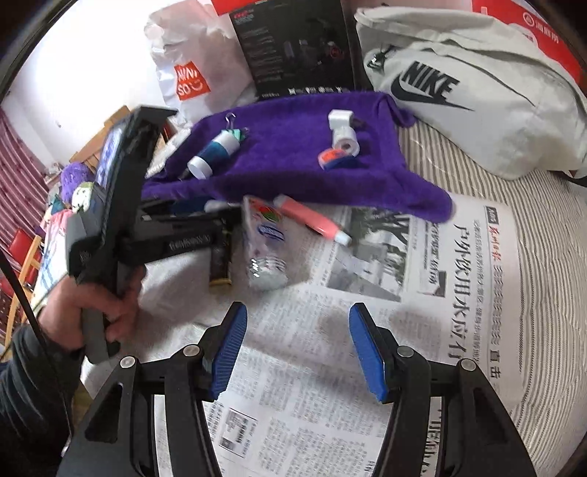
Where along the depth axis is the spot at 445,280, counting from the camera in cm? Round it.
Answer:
Approx. 15 centimetres.
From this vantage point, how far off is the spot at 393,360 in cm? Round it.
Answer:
Approx. 7 centimetres.
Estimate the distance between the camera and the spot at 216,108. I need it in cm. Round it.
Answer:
Approx. 39 centimetres.
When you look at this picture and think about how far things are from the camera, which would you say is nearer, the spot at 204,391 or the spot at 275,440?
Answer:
The spot at 204,391.
